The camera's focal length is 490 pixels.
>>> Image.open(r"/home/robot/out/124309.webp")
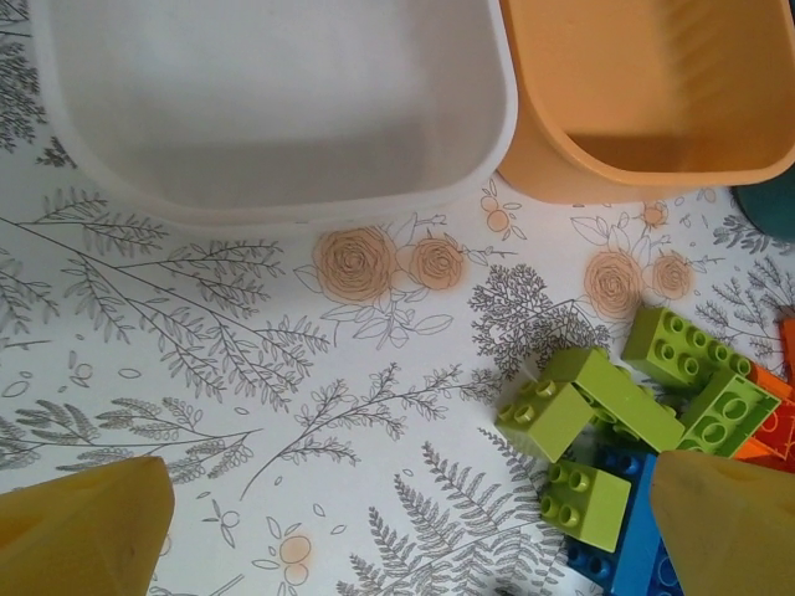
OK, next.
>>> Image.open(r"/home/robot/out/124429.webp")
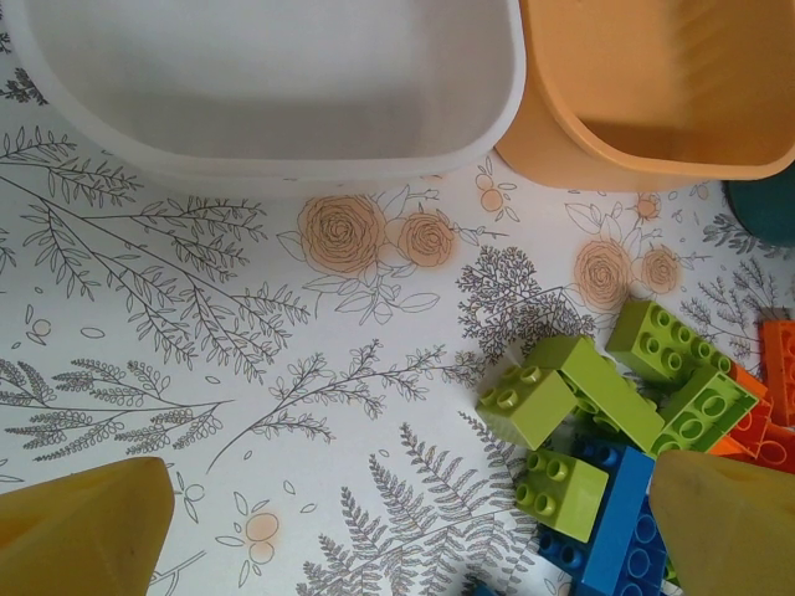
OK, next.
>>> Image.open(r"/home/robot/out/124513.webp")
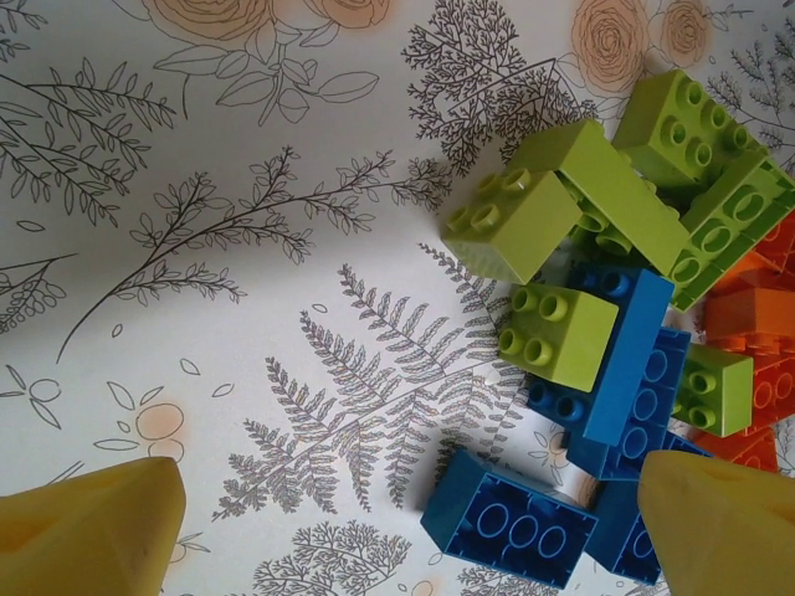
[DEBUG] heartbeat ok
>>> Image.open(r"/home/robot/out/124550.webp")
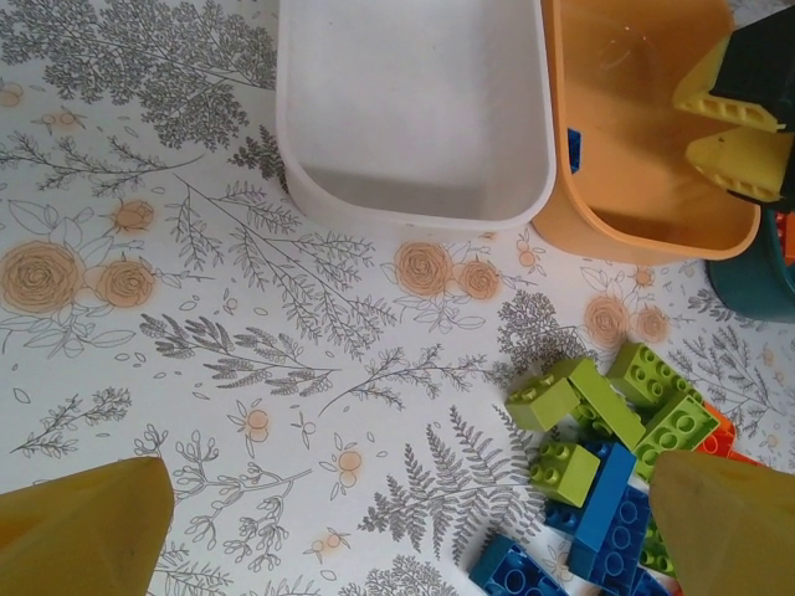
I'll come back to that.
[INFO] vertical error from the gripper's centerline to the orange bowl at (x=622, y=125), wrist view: Up 0.03 m.
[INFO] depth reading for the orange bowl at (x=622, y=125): 0.40 m.
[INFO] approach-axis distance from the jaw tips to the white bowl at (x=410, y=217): 0.18 m.
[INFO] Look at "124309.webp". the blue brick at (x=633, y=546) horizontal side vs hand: Right.
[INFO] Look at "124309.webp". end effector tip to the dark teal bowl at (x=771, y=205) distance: 0.30 m.
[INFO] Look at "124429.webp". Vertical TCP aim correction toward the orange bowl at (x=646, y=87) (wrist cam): Up.
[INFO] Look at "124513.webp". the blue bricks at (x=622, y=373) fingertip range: 0.11 m.
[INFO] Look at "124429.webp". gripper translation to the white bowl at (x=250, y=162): Left 0.05 m / up 0.05 m / forward 0.08 m.
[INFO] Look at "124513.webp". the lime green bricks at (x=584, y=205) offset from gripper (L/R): Right 0.06 m.
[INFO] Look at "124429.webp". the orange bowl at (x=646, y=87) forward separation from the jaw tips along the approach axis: 0.24 m.
